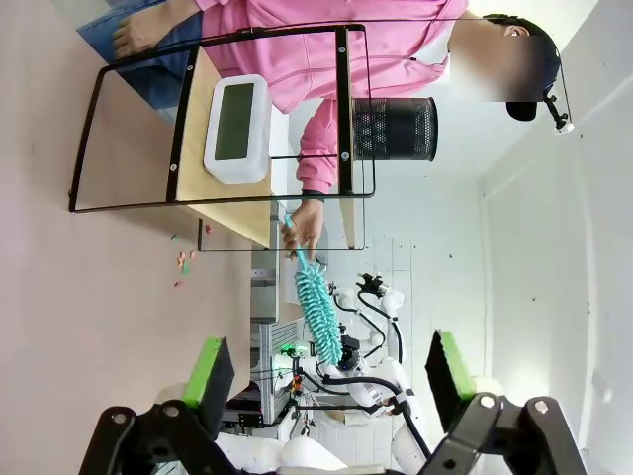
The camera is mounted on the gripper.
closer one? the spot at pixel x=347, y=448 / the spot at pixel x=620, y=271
the spot at pixel x=620, y=271
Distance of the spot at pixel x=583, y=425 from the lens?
1.63 m
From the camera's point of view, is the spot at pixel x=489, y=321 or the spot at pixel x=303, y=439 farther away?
the spot at pixel x=489, y=321
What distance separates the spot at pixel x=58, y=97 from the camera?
0.33 m
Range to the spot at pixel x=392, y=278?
3.82 m
